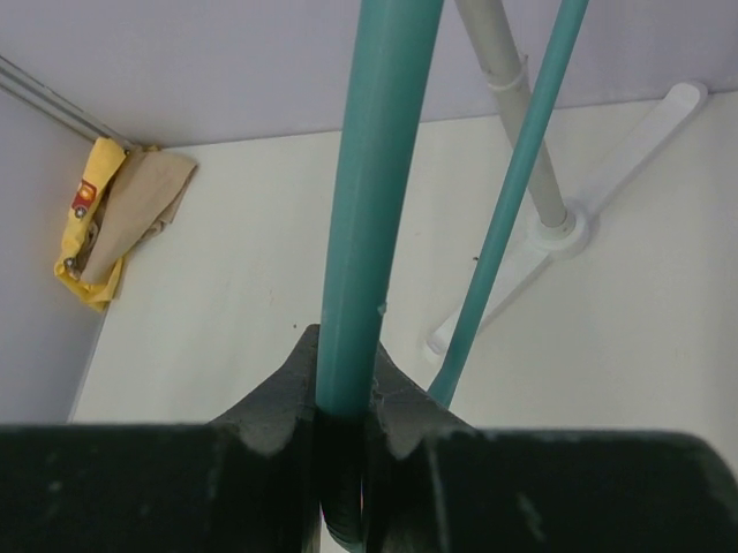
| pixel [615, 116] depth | 53.8 centimeters. |
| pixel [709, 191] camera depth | 47.7 centimeters. |
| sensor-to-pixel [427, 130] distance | 63.7 centimeters. |
